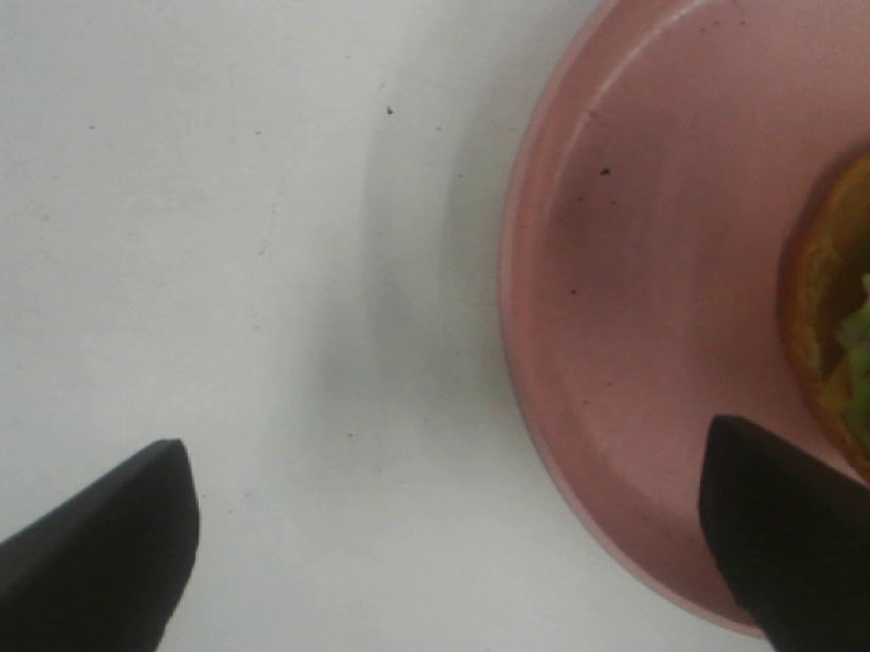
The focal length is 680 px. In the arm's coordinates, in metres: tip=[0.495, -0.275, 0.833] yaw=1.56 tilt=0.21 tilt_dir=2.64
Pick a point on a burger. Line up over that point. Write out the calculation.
Burger: pixel (832, 328)
Spot straight below the gripper: (401, 358)
Gap right in the picture ≈ 0.128 m
Gap up in the picture ≈ 0.009 m
Picture right, in the arm's axes = (cos(yaw), sin(yaw)) = (cos(1.56), sin(1.56)) = (0.011, 1.000)
Picture up, in the arm's axes = (-sin(yaw), cos(yaw)) = (-1.000, 0.011)
Move = gap right × picture right + gap up × picture up = 0.128 × (0.011, 1.000) + 0.009 × (-1.000, 0.011) = (-0.008, 0.128) m
New position = tip + move = (0.495, -0.275) + (-0.008, 0.128) = (0.487, -0.147) m
Length of the move = √((-0.008)² + 0.128²) = 0.128 m
Lined up before the move (within 0.02 m)? 0.128 ≥ 0.02, so no
